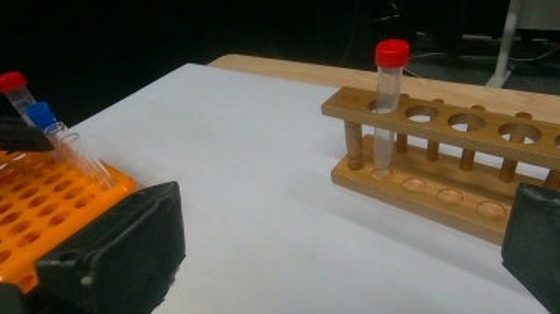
Considering only the image's vertical axis, the way the red cap at (393, 49) lies from the wooden rack at (455, 189) is up.
Which way the wooden rack at (455, 189) moves to reach the blue cap at (41, 115), left or right in the image: left.
The horizontal direction the blue cap at (41, 115) must move in the image to reach the red cap at (393, 49) is right.
Vertical direction of the blue cap at (41, 115) from the red cap at (393, 49) in the frame: down
